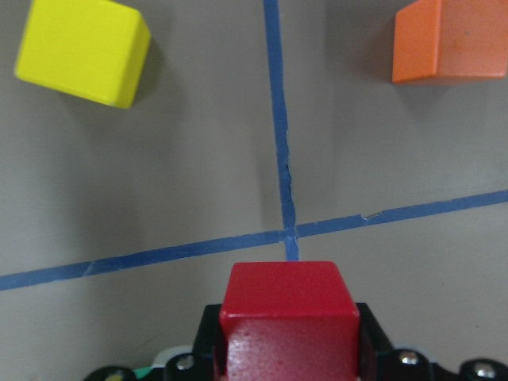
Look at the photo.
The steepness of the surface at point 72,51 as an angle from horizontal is 15 degrees.
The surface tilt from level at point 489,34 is 4 degrees.
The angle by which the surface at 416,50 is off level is 87 degrees.
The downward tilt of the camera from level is 76 degrees.
